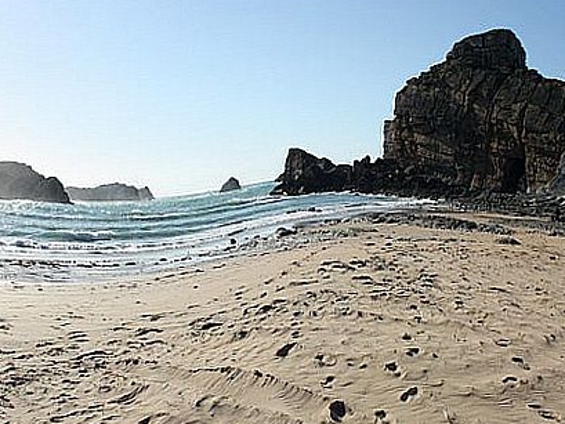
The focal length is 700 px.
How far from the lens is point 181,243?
1357cm

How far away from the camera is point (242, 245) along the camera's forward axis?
1124 centimetres

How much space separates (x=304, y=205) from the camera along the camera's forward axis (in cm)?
2425

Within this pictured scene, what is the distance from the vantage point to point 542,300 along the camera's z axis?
5.10m

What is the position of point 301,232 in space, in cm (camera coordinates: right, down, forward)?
(31, 34, 1134)

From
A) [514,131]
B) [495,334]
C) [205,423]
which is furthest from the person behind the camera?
[514,131]

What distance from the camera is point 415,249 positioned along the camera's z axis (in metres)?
7.90

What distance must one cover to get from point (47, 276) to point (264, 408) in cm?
615

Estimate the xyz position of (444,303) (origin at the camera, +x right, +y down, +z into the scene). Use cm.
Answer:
(113, 64, 493)

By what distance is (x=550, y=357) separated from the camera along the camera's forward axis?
3682 mm

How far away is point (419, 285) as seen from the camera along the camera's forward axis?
5.59 metres

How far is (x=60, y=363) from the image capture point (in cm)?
416

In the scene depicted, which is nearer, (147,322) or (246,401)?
(246,401)

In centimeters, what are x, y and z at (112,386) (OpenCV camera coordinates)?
(-92, 94, 371)

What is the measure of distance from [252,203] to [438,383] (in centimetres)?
2546

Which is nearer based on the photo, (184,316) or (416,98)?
(184,316)

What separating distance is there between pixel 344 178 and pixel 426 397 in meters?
37.1

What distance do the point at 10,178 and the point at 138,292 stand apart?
1916 inches

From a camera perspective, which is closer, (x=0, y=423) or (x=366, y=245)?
(x=0, y=423)

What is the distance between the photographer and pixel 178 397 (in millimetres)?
3433

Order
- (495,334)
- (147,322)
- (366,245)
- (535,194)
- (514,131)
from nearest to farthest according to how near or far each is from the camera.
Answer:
(495,334), (147,322), (366,245), (535,194), (514,131)

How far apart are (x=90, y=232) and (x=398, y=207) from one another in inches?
327

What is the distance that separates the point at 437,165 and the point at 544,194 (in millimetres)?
16038
